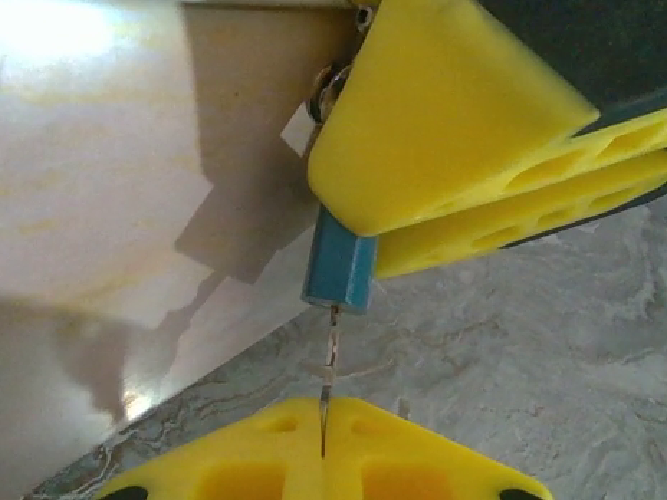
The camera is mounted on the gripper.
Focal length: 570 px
[request] Please determine how far apart the padlock near (339, 269) and the spot at (296, 86) are. (in mm)
[reply] 31 millimetres
[request] Which one is closer up, the spot at (279, 420) or the spot at (521, 319)?
[reply] The spot at (279, 420)
[request] From this vantage point, how far off is the padlock near (339, 269)? (in mm)
[reply] 89 millimetres
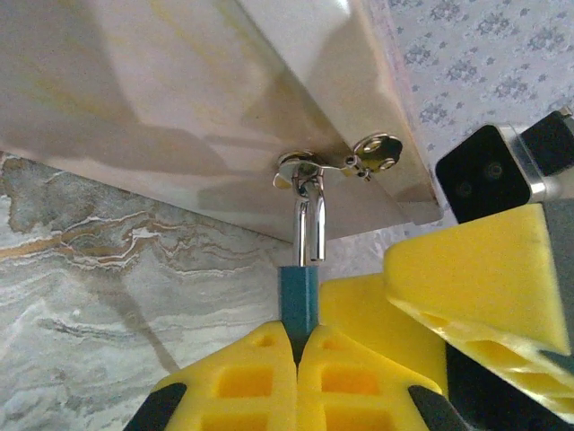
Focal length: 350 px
[request] Please determine how far apart the spot at (264, 65) and the spot at (382, 95) are. (in mm)
[reply] 26 millimetres
[request] Which one is closer up, the spot at (264, 65) or the spot at (85, 199)?
[reply] The spot at (264, 65)
[request] From this vantage point, how far off is the spot at (352, 238)? (in mm)
[reply] 324 millimetres
